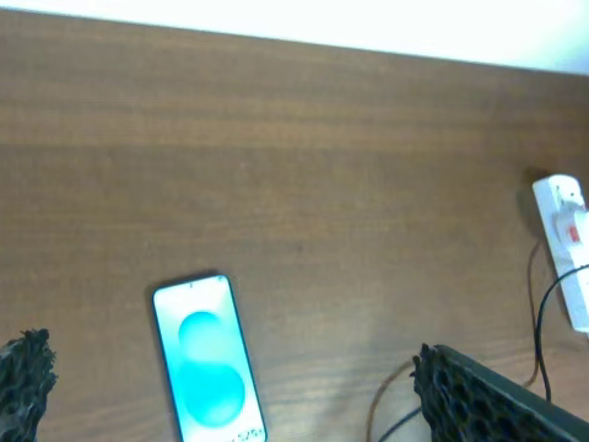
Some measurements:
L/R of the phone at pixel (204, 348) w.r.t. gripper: Left
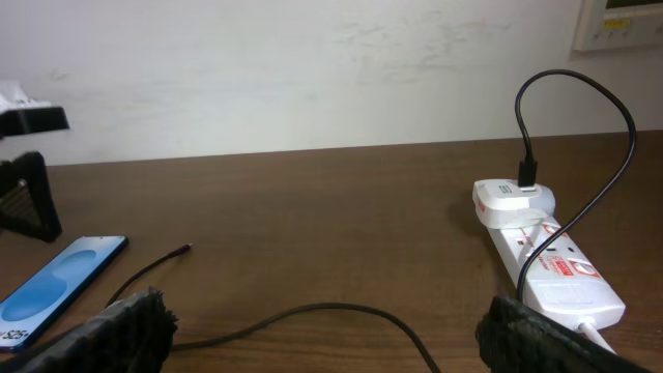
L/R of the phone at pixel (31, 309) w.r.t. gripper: Left
